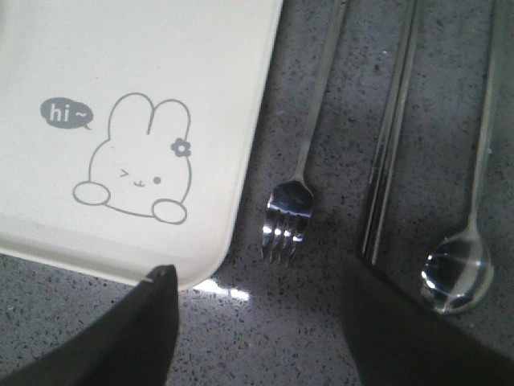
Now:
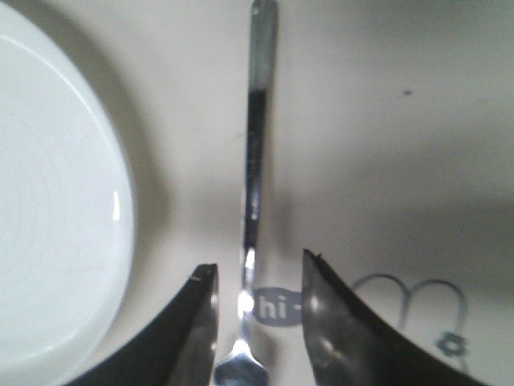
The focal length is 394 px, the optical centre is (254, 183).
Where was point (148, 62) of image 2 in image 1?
out of view
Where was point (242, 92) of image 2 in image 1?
out of view
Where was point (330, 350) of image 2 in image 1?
on the gripper
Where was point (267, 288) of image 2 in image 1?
[55, 96]
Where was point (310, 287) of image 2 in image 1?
on the gripper
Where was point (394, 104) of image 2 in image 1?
out of view
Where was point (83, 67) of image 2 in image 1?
out of view
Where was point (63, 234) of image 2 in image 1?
out of view
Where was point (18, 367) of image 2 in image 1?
out of view
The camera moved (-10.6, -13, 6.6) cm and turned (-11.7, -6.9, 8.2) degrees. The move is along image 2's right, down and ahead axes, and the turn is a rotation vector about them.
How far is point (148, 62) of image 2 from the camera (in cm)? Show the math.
Same point in image 1: out of view, so can't triangulate
Depth by eye ≈ 16.1 cm
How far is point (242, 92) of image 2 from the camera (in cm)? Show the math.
Same point in image 1: out of view, so can't triangulate
Depth by eye ≈ 15.9 cm
